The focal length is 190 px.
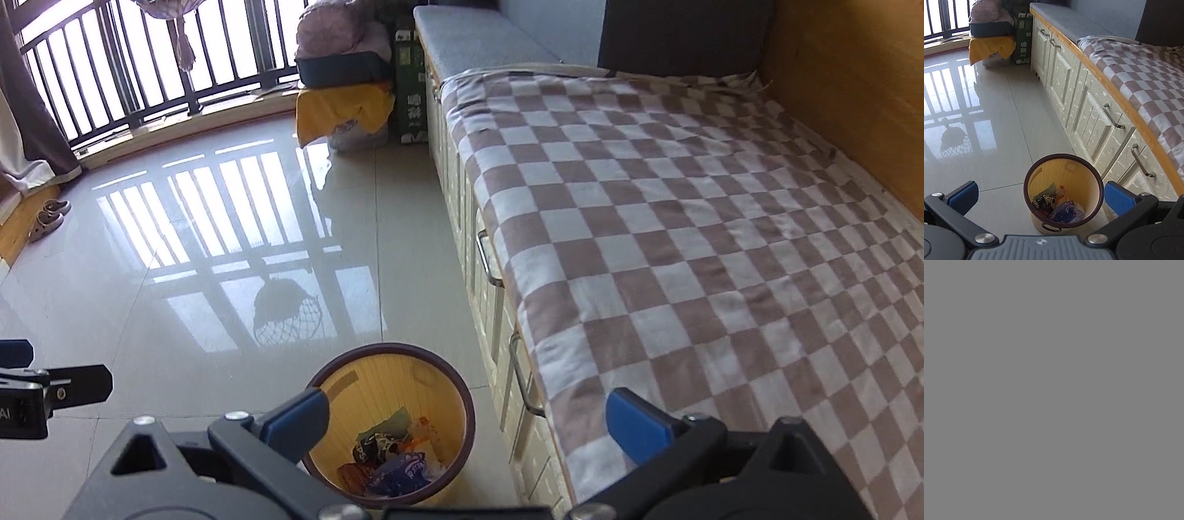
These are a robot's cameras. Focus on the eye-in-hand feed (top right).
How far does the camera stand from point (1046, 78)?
1.125 metres

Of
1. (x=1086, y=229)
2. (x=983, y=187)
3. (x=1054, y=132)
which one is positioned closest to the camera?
(x=1086, y=229)

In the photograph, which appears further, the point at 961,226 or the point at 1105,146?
the point at 1105,146

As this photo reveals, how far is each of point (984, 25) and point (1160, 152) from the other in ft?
4.228

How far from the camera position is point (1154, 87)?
0.454 metres

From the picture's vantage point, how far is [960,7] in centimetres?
139.5

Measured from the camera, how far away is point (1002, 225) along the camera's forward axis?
0.666m

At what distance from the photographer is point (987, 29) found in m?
1.146

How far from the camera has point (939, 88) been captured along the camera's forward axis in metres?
1.206

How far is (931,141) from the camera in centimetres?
88.7

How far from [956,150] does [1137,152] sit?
2.691ft

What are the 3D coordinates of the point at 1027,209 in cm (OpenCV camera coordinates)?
(-10.7, 32.3, 72.9)

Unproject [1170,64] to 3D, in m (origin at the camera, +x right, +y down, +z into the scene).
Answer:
(0.466, -0.264, 0.622)

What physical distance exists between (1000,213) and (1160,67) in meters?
0.823

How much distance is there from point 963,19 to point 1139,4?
1.668m

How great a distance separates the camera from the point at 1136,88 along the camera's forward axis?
1.400 ft

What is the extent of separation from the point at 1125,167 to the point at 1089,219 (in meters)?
0.185

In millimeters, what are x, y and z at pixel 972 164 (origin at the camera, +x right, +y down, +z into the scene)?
(-382, 162, 835)

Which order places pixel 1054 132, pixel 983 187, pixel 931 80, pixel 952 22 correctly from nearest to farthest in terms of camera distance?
pixel 983 187, pixel 1054 132, pixel 931 80, pixel 952 22

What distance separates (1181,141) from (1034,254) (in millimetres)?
383

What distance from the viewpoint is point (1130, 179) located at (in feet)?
1.713

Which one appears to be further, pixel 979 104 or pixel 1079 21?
pixel 979 104

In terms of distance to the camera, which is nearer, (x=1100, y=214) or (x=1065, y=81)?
(x=1100, y=214)
